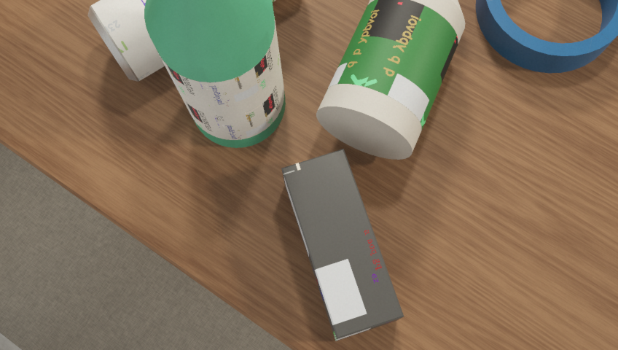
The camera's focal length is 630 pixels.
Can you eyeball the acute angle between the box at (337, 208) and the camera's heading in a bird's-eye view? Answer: 14 deg
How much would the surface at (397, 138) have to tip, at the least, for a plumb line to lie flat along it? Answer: 0 deg
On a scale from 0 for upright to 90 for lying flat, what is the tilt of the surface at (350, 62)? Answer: 44 deg
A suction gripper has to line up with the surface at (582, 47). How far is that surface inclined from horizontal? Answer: 0 deg
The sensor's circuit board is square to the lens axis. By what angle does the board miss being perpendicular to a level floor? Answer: 73 deg
